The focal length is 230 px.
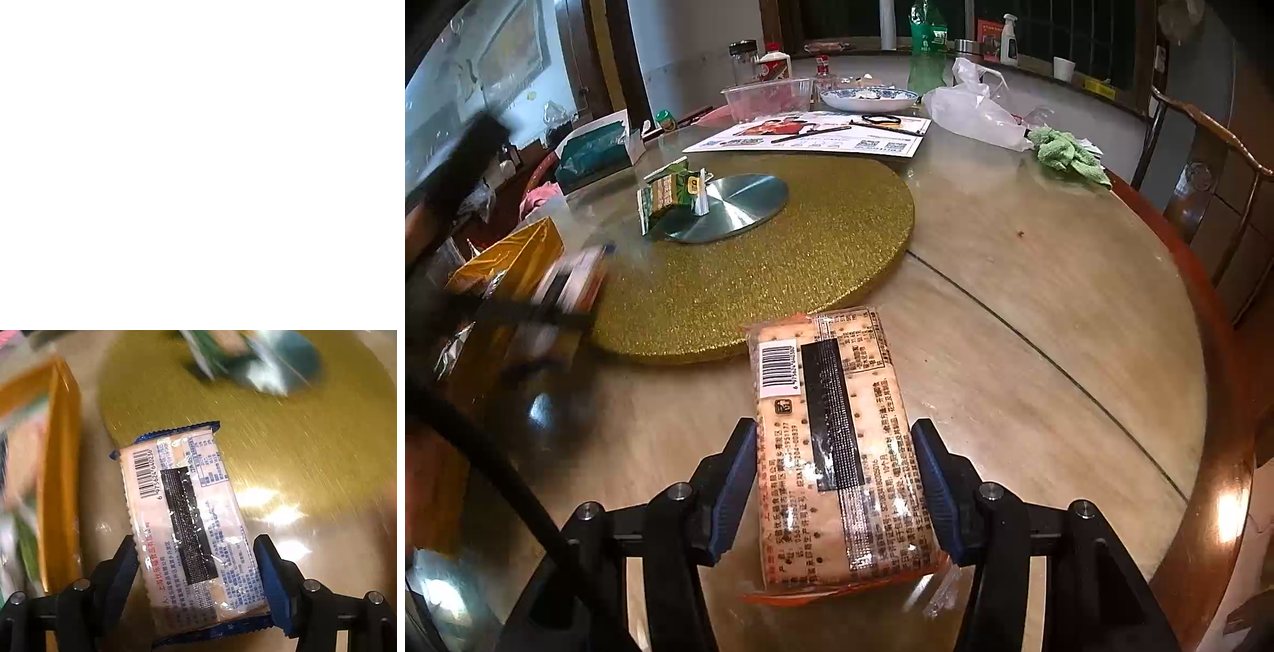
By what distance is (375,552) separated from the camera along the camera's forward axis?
0.458 ft

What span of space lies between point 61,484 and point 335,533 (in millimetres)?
186

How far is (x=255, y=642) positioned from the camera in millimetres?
128

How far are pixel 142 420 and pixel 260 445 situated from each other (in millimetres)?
89

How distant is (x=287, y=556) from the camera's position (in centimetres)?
14.7

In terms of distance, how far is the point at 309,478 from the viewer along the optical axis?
14.5cm

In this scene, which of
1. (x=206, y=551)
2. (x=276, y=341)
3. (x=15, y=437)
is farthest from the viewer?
(x=276, y=341)

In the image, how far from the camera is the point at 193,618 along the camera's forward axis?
0.092 metres

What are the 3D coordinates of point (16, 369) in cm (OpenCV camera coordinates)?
(-30.5, -20.1, 25.7)

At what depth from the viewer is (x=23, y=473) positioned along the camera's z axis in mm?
126

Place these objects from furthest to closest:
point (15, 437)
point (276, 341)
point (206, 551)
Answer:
point (276, 341), point (15, 437), point (206, 551)

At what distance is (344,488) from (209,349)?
0.143 m

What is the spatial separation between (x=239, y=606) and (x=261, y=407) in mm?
138

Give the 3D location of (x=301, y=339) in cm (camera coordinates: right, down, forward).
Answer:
(10.8, -15.7, 18.6)

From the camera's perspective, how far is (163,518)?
4.25 inches

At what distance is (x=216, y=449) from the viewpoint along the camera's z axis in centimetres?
12.1

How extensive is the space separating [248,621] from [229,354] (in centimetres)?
17.4

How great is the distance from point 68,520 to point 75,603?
0.065 m

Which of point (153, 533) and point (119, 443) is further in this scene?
point (119, 443)

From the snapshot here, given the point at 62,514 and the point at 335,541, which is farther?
the point at 335,541

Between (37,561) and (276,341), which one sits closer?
(37,561)

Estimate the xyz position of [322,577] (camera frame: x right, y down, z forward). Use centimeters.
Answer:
(8.8, 6.2, 13.9)

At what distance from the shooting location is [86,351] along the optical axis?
0.239m
